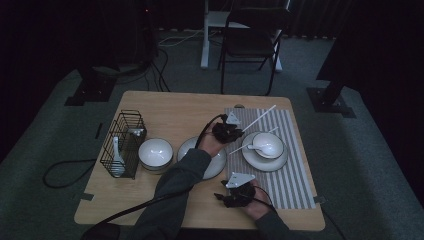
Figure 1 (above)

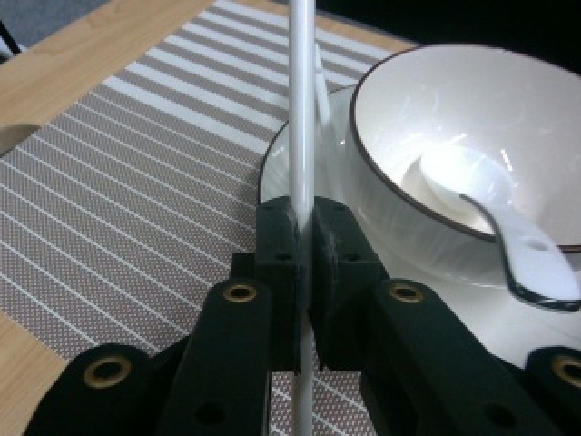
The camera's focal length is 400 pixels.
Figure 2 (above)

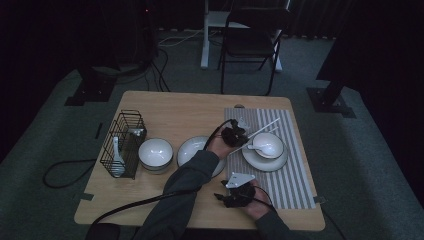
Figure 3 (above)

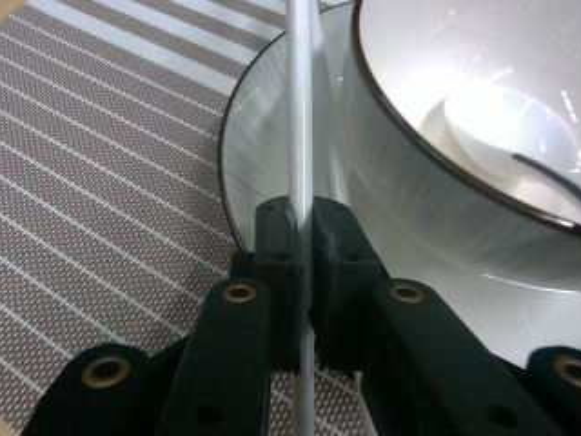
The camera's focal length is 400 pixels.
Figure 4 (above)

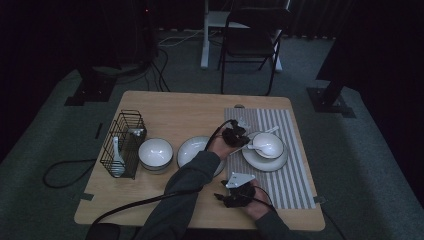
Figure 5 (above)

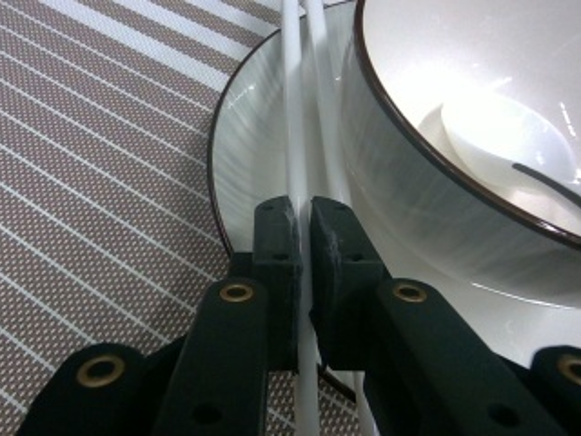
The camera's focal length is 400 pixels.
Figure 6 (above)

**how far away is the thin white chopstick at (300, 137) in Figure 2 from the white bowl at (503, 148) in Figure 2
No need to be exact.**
14 centimetres.

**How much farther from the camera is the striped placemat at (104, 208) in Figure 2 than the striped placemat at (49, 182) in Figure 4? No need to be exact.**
6 centimetres.

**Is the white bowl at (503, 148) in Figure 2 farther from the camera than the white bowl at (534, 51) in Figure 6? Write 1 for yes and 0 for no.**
1

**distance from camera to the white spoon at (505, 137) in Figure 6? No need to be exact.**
14 centimetres.

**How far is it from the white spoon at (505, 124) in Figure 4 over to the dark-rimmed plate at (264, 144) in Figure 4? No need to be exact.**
9 centimetres.

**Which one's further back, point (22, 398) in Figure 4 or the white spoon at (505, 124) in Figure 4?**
The white spoon at (505, 124) in Figure 4.

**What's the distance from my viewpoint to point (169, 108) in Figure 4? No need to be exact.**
18 centimetres.

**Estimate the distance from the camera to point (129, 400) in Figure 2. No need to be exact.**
5 centimetres.

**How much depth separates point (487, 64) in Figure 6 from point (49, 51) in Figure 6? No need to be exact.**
4 centimetres.

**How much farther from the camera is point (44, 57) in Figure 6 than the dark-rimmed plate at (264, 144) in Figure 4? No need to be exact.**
3 centimetres.

